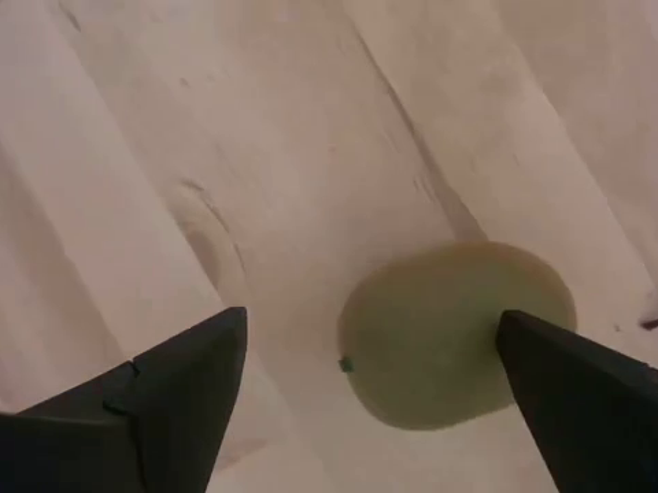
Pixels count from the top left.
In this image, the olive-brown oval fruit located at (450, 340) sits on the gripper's right.
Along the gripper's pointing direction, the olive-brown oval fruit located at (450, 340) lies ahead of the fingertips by 15 mm.
